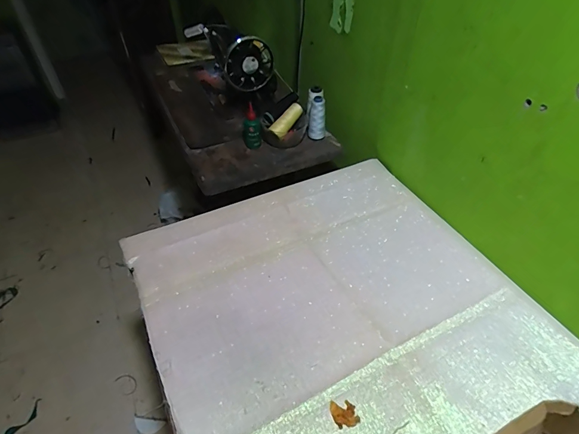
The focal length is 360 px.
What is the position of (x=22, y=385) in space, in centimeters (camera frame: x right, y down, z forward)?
(-87.9, 55.5, 122.5)

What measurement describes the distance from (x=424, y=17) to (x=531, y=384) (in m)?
0.61

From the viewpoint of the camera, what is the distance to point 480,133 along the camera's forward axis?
0.61 metres

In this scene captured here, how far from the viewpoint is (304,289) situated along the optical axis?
64.8 cm

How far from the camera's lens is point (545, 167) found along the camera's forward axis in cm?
52.7

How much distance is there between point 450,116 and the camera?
2.163ft

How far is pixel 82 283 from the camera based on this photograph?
5.037ft

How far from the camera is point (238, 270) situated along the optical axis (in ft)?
2.24

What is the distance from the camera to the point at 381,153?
0.86 metres

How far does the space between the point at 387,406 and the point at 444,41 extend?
58.5cm

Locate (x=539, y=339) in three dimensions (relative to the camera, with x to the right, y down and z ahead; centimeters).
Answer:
(39.5, 19.4, 56.7)

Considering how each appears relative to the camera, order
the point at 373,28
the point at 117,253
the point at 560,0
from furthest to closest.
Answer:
1. the point at 117,253
2. the point at 373,28
3. the point at 560,0

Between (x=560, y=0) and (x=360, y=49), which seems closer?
(x=560, y=0)

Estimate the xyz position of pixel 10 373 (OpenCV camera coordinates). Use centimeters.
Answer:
(-94.2, 52.9, 125.7)

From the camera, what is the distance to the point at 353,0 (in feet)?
2.62

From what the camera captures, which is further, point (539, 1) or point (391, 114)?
point (391, 114)

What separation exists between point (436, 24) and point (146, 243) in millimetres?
660

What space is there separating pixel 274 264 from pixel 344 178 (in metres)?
0.29

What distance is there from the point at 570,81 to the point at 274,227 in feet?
1.73

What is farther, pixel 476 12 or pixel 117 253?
pixel 117 253

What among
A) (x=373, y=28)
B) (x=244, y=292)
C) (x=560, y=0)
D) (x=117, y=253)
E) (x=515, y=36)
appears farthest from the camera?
(x=117, y=253)

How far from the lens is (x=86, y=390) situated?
122.0 centimetres

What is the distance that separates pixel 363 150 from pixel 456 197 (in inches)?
10.78
